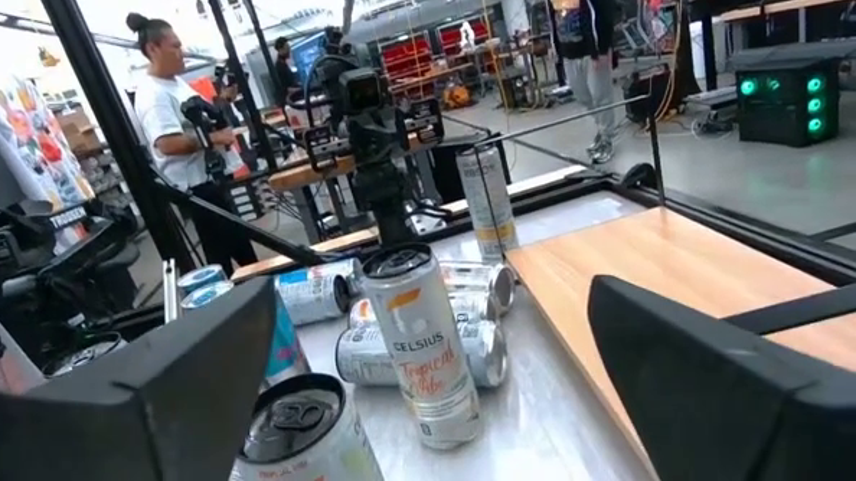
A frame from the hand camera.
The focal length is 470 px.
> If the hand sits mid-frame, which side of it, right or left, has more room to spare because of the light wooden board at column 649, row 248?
left
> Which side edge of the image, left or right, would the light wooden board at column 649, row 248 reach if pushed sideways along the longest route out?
left
